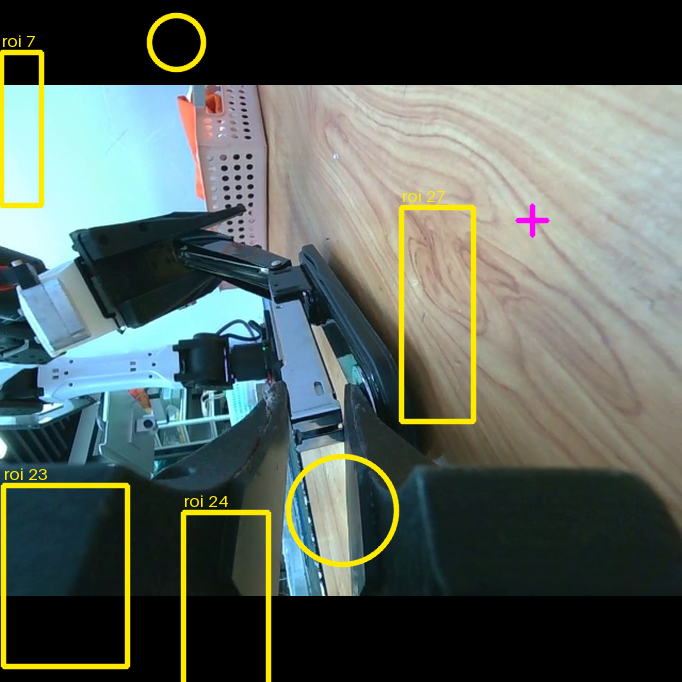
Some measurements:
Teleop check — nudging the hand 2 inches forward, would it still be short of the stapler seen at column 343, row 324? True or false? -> false
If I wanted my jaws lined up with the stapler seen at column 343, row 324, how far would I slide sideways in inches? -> right: 0.3
